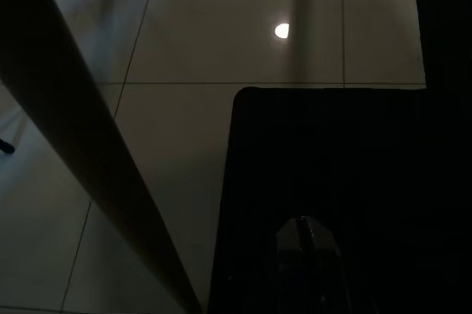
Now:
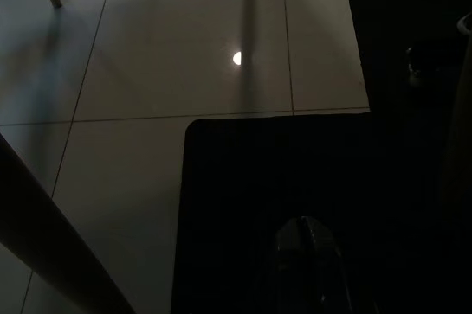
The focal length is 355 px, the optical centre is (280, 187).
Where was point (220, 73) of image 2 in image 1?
[271, 41]
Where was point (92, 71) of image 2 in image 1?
[144, 34]
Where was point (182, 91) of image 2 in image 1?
[232, 57]
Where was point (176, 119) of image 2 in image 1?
[225, 86]
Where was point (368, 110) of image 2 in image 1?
[424, 86]
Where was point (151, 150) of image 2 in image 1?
[199, 115]
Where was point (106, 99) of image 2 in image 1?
[157, 63]
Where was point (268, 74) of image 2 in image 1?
[320, 44]
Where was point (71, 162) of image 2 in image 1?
[122, 123]
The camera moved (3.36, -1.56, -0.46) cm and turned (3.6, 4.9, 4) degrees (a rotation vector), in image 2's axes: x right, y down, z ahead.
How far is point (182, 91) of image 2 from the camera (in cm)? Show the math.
In image 1: (232, 57)
Lens distortion: small
With the camera's turn undone = (232, 57) rotated by (-3.6, -4.9, -4) degrees = (194, 85)
Shift in x = 194 - 182 = 12 px
Pixels from centre = 194 - 280 = -86 px
Depth = (focal length · move right - pixels from centre · move ahead) / shift = (355 · 3.36 - (-86) · (-0.46)) / 12 = (1192.8 - 39.56) / 12 = 1153.24 / 12 = 96.1 cm
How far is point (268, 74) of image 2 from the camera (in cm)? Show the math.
In image 1: (320, 44)
Lens distortion: small
With the camera's turn undone = (320, 44) rotated by (-3.6, -4.9, -4) degrees = (280, 69)
Shift in x = 280 - 268 = 12 px
Pixels from centre = 280 - 280 = 0 px
Depth = (focal length · move right - pixels from centre · move ahead) / shift = (355 · 3.36 - 0 · (-0.46)) / 12 = (1192.8 - 0) / 12 = 1192.8 / 12 = 99.4 cm
